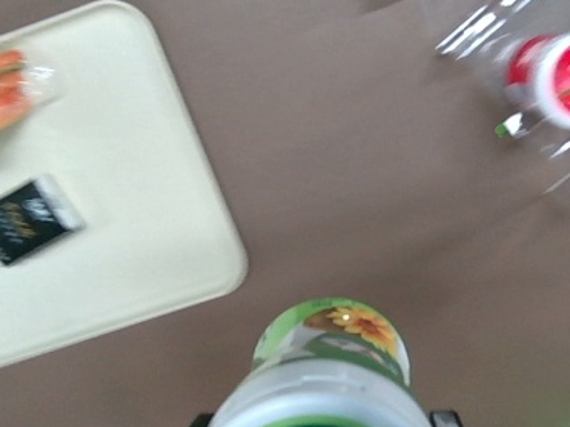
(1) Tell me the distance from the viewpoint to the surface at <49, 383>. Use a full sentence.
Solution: The surface at <49, 383> appears at a camera distance of 24 in.
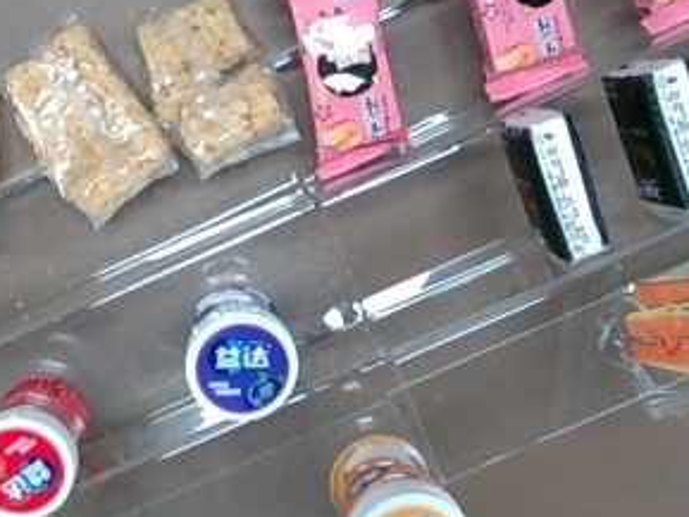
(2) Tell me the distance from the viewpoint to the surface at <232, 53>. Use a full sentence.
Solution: The surface at <232, 53> appears at a camera distance of 21 in.
